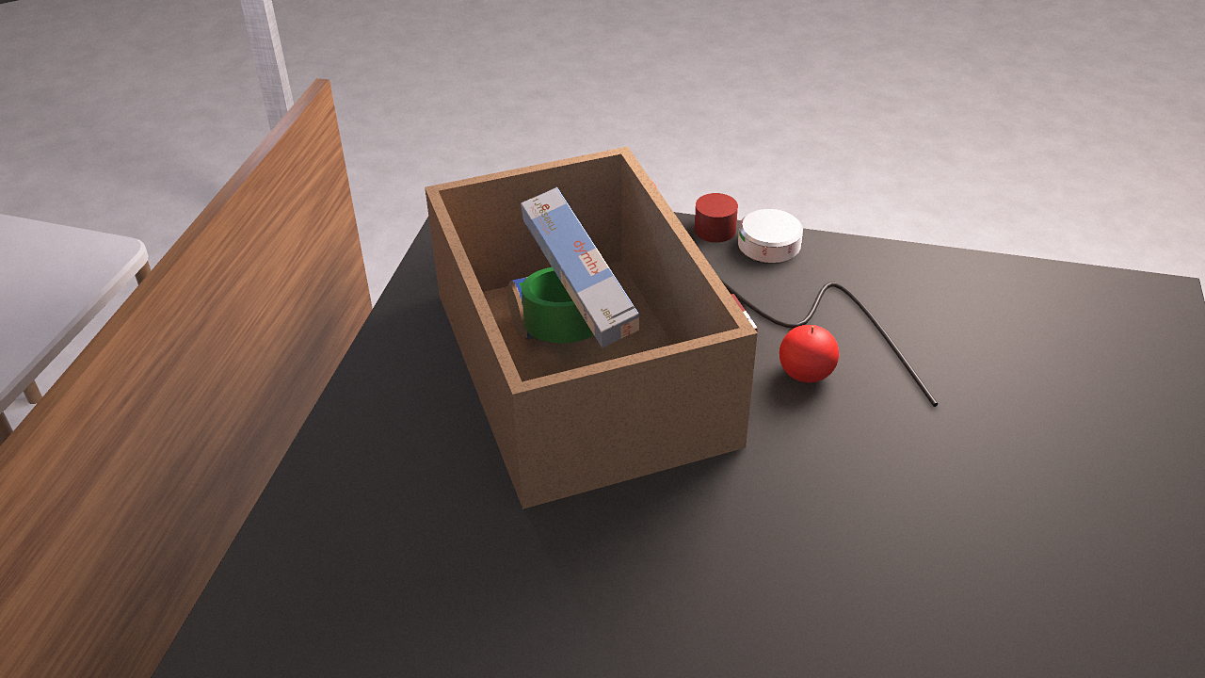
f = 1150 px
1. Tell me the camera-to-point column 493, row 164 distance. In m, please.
2.97 metres.
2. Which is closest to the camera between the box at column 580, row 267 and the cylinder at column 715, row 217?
The box.
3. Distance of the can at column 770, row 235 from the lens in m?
1.52 metres.
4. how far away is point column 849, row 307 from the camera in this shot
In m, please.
1.47 metres.
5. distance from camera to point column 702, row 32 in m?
3.51 metres.
